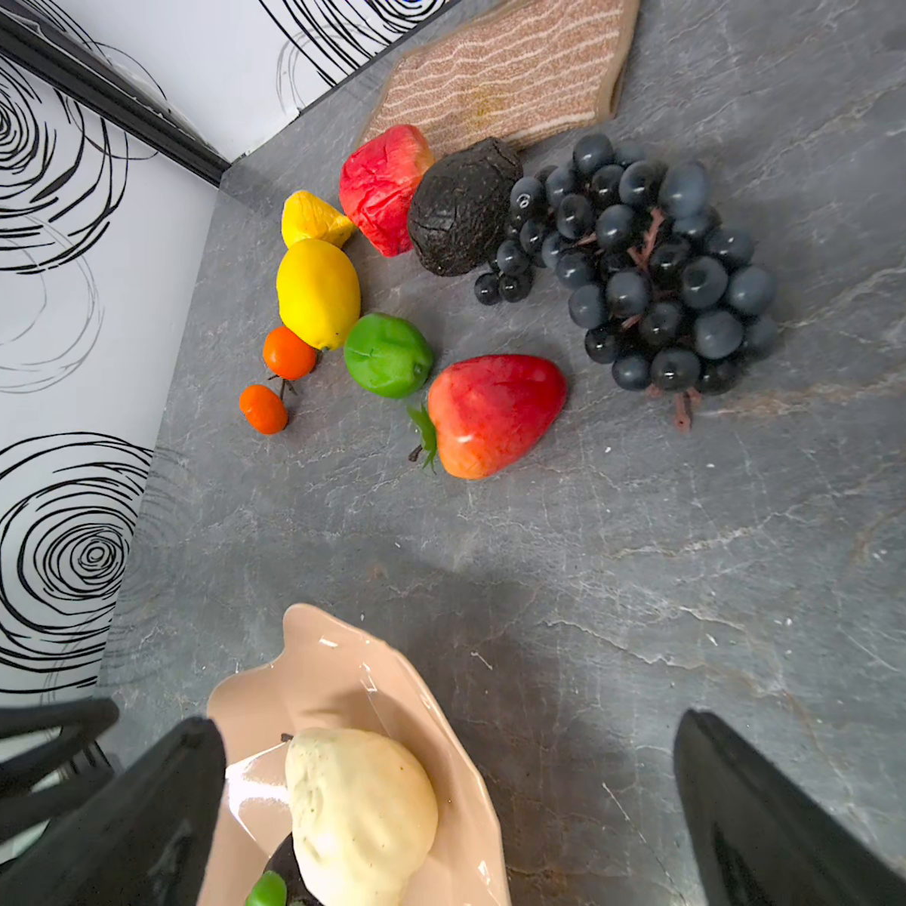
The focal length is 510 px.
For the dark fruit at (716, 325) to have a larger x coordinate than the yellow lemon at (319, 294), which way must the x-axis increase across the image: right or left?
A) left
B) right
B) right
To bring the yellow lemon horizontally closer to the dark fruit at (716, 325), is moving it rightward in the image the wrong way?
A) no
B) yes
A) no
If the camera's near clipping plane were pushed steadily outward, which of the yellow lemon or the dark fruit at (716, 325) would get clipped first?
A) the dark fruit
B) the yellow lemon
A) the dark fruit
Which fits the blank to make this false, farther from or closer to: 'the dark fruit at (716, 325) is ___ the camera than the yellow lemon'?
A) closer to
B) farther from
B) farther from
